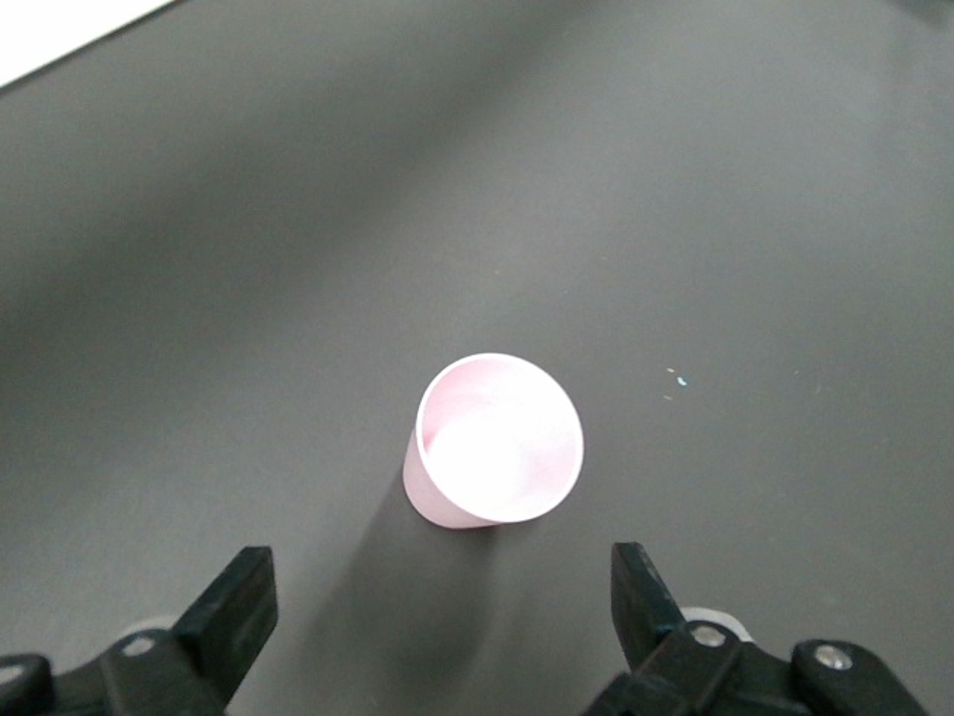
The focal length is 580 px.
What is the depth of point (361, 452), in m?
0.31
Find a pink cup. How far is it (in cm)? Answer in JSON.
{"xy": [495, 451], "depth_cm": 31.6}
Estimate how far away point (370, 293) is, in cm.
35.2
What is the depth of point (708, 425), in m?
0.40
